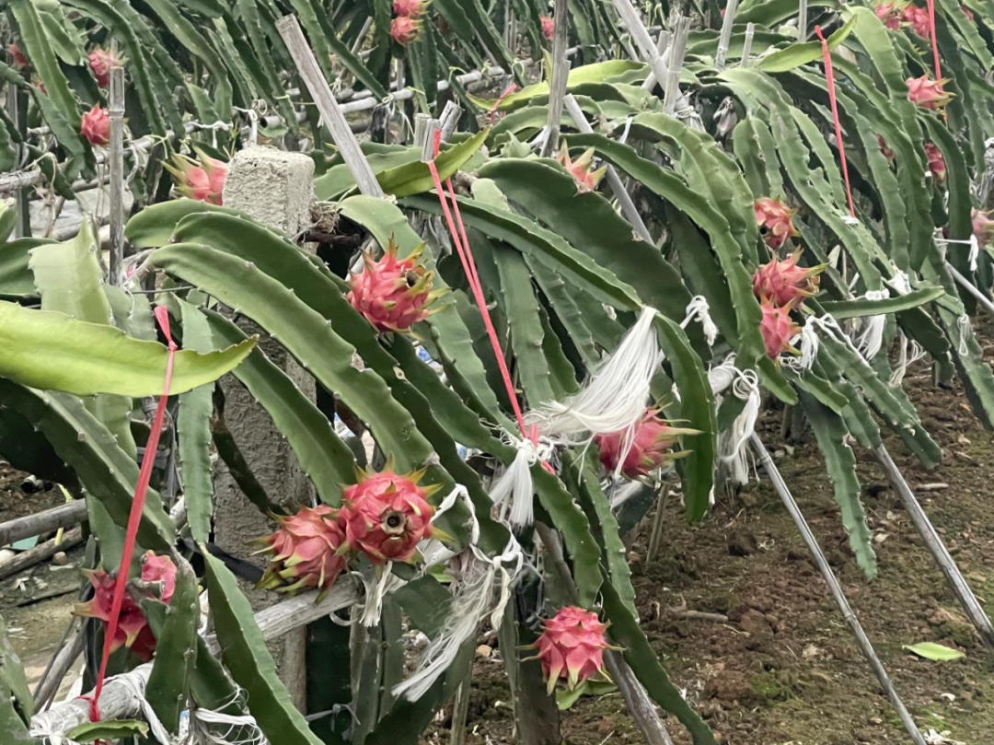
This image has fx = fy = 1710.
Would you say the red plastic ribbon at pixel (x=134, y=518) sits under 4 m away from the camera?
Yes.
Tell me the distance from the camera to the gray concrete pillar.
2.53 m.
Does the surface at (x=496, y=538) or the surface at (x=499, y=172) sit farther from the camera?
The surface at (x=499, y=172).
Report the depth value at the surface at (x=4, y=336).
1.89 m.
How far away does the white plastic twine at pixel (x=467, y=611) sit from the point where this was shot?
2.43 m.
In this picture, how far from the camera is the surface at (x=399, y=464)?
2.28 m.
